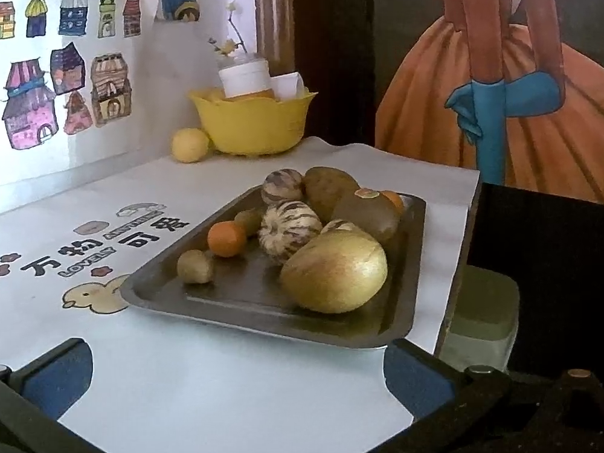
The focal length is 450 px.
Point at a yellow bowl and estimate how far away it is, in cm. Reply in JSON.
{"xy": [247, 127], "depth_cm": 68.3}
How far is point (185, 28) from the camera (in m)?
0.73
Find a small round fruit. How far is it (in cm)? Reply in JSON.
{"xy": [227, 238], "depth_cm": 38.5}
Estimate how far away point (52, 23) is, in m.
0.50
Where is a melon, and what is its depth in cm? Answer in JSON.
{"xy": [291, 224], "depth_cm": 34.7}
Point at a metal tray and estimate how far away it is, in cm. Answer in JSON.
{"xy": [244, 296], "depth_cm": 33.3}
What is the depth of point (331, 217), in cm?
39.9
